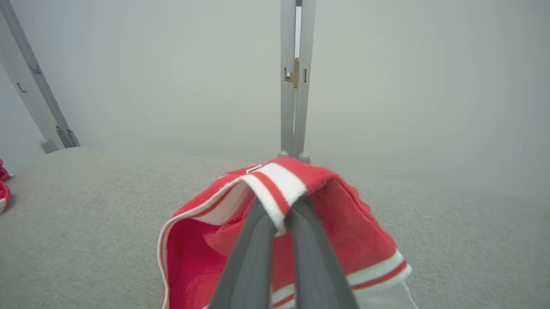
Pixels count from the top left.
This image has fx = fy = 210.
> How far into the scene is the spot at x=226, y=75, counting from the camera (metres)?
Approximately 0.623 metres.
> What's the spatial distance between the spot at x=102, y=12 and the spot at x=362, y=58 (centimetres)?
Approximately 76.5 centimetres.
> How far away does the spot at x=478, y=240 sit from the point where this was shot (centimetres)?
Approximately 25.9 centimetres.
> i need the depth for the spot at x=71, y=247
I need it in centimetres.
Approximately 24.4 centimetres.
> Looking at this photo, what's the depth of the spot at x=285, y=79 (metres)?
Approximately 0.591 metres.
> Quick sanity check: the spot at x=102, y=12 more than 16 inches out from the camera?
Yes.
